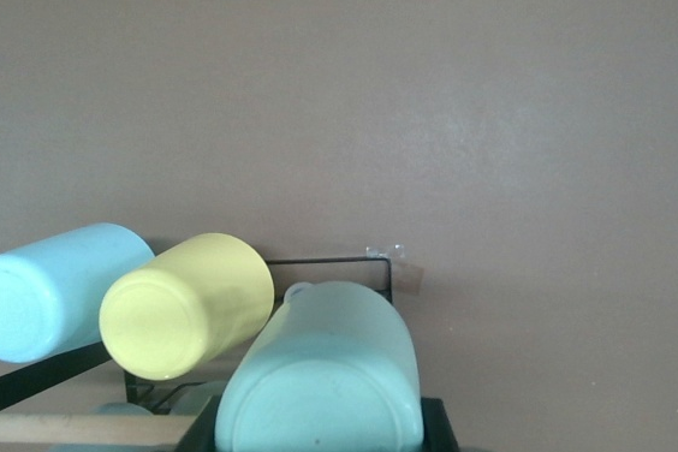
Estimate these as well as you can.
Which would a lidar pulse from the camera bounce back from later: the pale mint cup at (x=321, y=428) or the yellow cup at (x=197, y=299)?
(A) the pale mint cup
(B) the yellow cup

B

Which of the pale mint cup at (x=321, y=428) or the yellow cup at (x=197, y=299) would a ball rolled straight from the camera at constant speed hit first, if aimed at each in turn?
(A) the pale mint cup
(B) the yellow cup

A

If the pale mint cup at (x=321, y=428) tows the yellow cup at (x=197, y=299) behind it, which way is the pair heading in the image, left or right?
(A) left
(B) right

B

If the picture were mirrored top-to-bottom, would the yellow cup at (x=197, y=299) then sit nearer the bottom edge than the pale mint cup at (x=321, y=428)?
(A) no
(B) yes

B

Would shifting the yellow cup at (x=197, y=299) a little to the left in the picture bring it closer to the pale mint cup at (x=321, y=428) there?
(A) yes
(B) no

B

